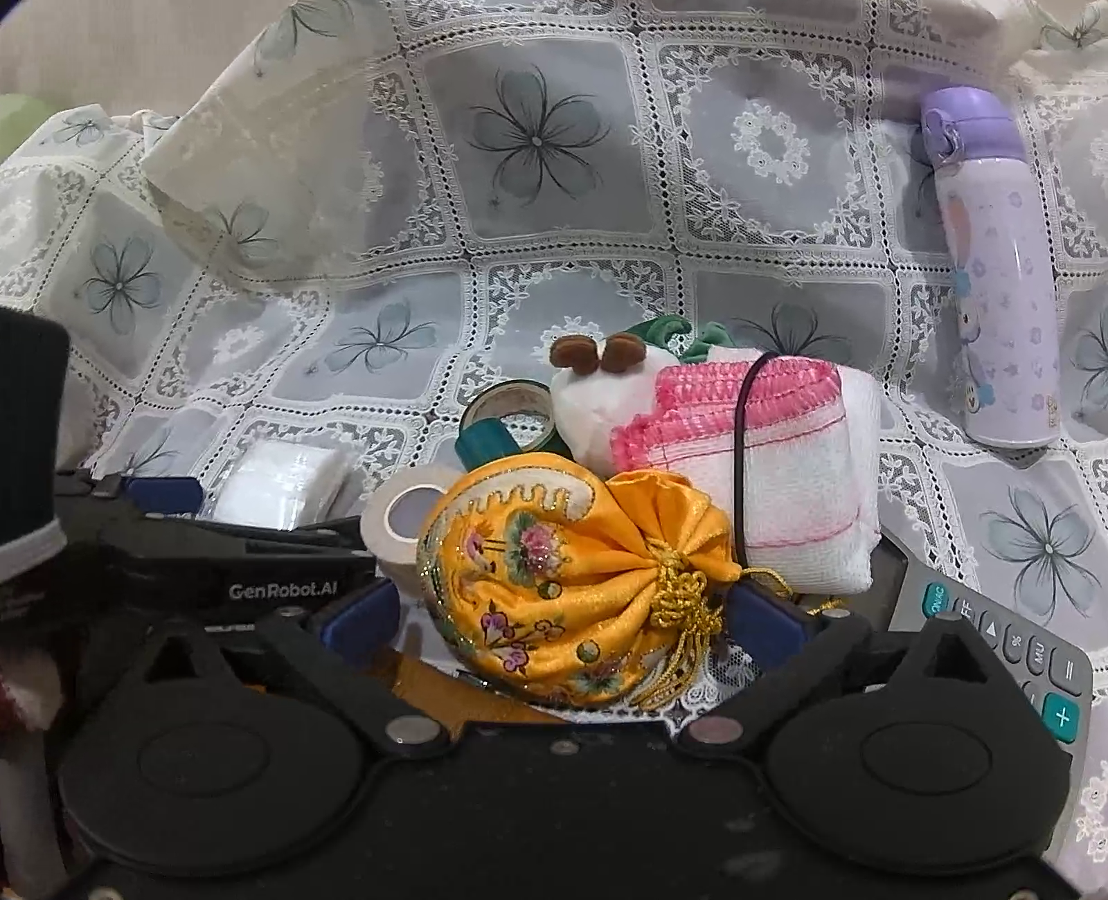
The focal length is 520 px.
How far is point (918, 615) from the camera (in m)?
0.146
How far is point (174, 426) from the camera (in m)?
0.259
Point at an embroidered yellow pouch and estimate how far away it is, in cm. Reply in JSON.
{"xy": [563, 582], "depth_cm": 13.0}
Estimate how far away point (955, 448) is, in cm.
21.6
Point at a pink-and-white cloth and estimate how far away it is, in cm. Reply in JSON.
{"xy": [809, 498], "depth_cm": 13.2}
